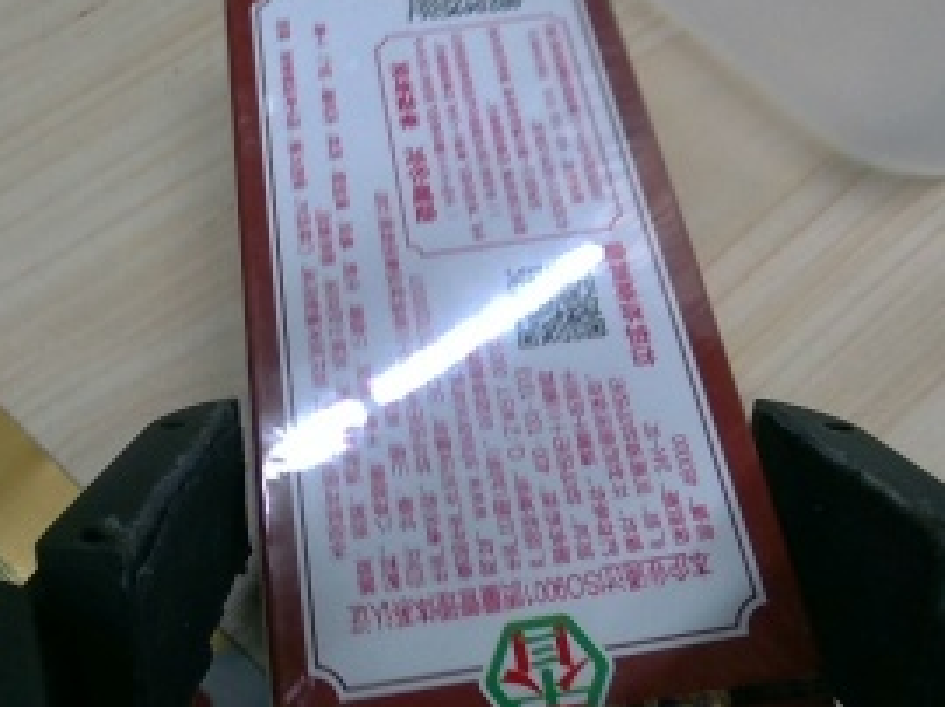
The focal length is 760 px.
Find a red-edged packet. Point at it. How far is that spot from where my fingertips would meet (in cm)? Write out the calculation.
Where the fingertips would meet: pixel (491, 453), depth ~ 11.4 cm
Red-edged packet: pixel (537, 628), depth ~ 8.7 cm
Forward = object depth - fingertip depth = 8.7 - 11.4 = -2.7 cm
Right of the fingertips ~ 0.3 cm
Down from the fingertips ~ 1.8 cm
Distance = sqrt(forward**2 + right**2 + down**2) = sqrt((-2.7)**2 + 0.3**2 + 1.8**2) = 3.3 cm
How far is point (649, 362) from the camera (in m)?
0.097
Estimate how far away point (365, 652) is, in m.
0.087
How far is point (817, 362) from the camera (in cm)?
11.8
